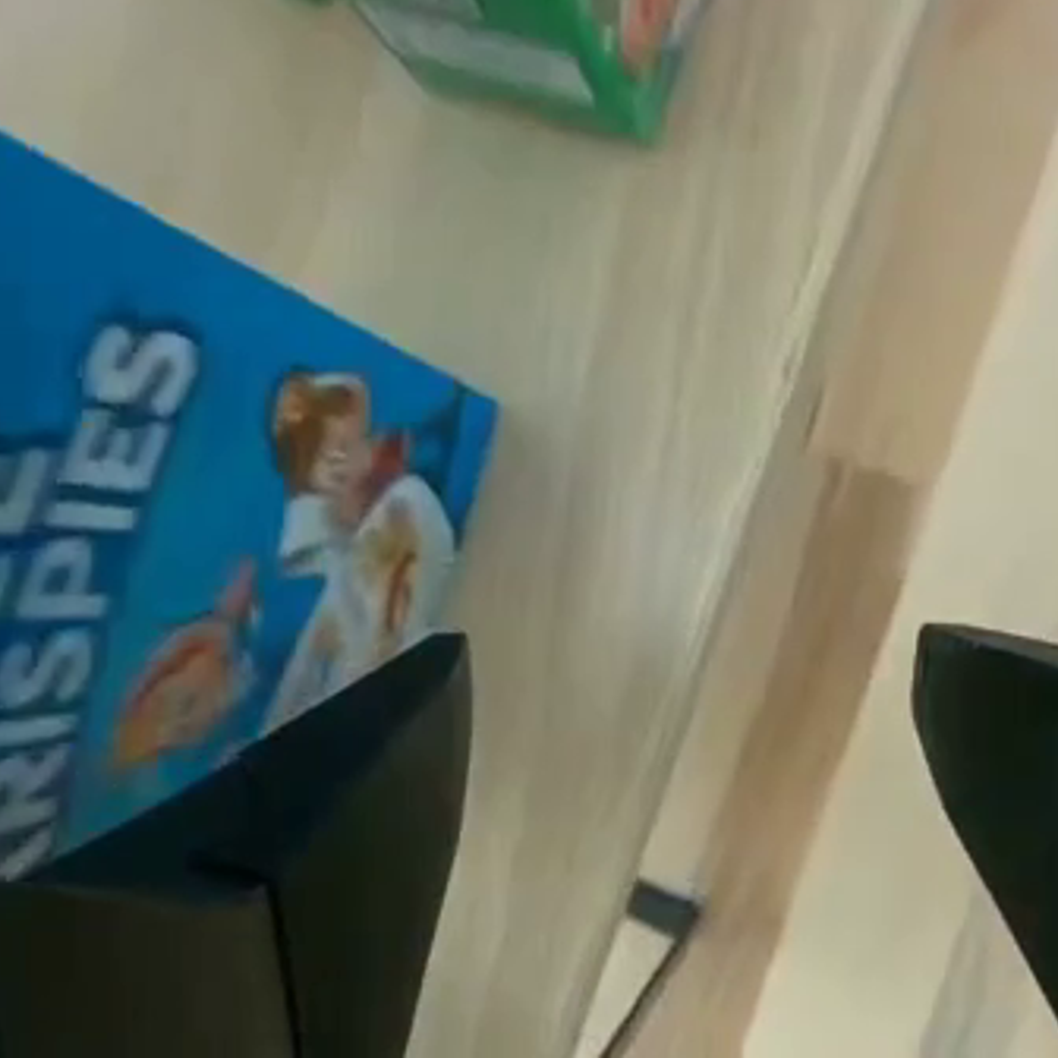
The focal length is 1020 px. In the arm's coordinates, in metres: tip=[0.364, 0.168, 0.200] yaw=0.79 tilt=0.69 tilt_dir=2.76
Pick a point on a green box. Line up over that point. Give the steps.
Green box: at (521, 1)
Where the gripper would land: (849, 748)
Error right in the picture ≈ -0.017 m
Error up in the picture ≈ 0.085 m
Picture right, in the arm's axes = (cos(yaw), sin(yaw)) = (cos(0.79), sin(0.79)) = (0.704, 0.710)
Picture up, in the arm's axes = (-sin(yaw), cos(yaw)) = (-0.710, 0.704)
Move = error right * picture right + error up * picture up = -0.017 * (0.704, 0.710) + 0.085 * (-0.710, 0.704) = (-0.072, 0.048) m
Goal = tip + move = (0.364, 0.168) + (-0.072, 0.048) = (0.292, 0.216) m
Distance to move = sqrt((-0.072)^2 + 0.048^2) = 0.087 m
Already lined up (within 0.02 m)? 0.087 >= 0.02, so no
